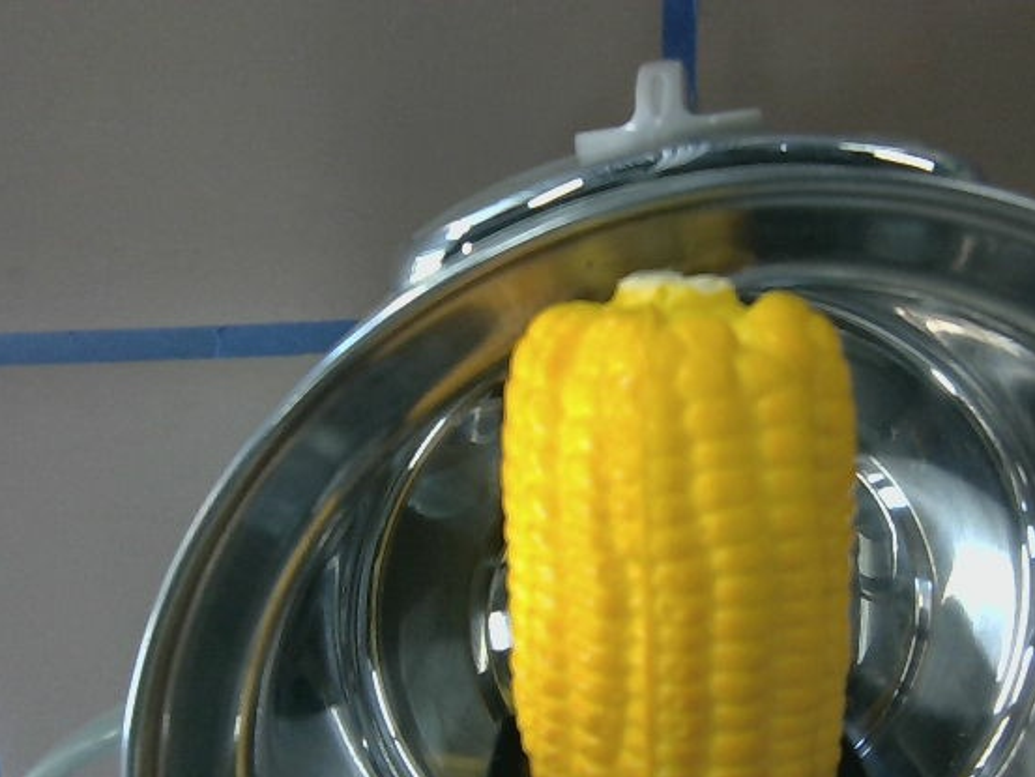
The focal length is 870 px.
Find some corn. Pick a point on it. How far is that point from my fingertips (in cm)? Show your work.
Where the fingertips would meet: pixel (665, 763), depth ~ 16.0 cm
Corn: pixel (678, 440), depth ~ 11.8 cm
Ahead = object depth - fingertip depth = 11.8 - 16.0 = -4.2 cm
Right of the fingertips ~ -0.1 cm
Down from the fingertips ~ -5.9 cm
Straight-line distance = sqrt(ahead**2 + right**2 + down**2) = sqrt((-4.2)**2 + (-0.1)**2 + (-5.9)**2) = 7.2 cm
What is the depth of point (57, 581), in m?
0.29
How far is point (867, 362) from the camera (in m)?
0.22
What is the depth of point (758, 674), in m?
0.12
